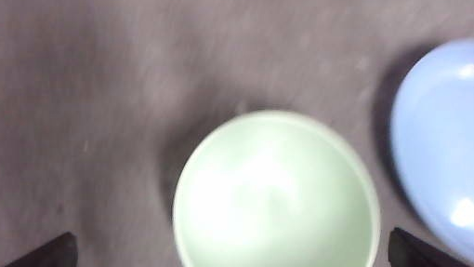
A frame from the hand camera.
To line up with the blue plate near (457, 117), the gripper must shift right.
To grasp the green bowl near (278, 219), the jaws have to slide right.
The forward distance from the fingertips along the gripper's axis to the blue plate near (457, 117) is 10.2 in.
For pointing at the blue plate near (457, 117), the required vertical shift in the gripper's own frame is down.
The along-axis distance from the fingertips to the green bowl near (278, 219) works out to 6.9 in.
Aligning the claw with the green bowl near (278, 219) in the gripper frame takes 1.3 in right and 3.8 in down.
